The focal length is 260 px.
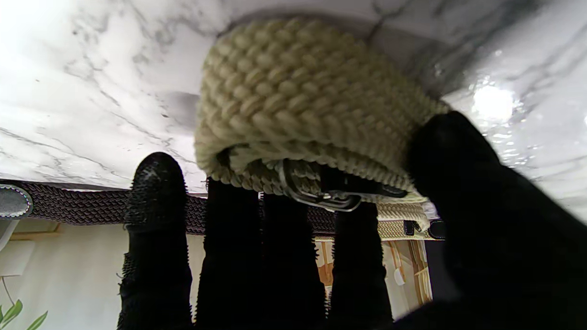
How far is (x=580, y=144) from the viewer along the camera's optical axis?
14.8cm

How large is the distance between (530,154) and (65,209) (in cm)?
34.3

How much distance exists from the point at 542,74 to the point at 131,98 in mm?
146

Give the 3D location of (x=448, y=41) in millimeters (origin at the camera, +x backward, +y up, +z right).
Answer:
(-75, 35, 44)

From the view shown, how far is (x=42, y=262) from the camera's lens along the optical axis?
1.427 feet

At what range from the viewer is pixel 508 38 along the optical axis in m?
0.074

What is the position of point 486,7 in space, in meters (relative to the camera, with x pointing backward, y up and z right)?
(-0.065, 0.039, 0.047)

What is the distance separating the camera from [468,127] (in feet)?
0.224

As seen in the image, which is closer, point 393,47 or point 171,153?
point 393,47

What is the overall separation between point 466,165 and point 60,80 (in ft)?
0.417

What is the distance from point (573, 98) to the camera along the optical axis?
104 mm

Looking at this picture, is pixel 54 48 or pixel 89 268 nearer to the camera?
pixel 54 48

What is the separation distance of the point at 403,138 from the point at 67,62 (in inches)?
4.14

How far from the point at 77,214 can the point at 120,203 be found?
32 mm

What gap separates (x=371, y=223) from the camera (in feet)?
0.427

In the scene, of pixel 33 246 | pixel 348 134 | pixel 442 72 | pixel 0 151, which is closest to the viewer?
pixel 348 134

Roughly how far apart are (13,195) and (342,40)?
27.9cm

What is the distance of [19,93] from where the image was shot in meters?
0.093

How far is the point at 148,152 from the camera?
0.151 meters

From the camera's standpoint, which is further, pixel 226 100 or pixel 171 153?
pixel 171 153

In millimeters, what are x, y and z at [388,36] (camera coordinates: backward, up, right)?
(-73, 35, 26)

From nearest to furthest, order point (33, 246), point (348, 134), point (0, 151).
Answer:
point (348, 134) → point (0, 151) → point (33, 246)

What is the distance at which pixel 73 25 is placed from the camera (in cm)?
6.6
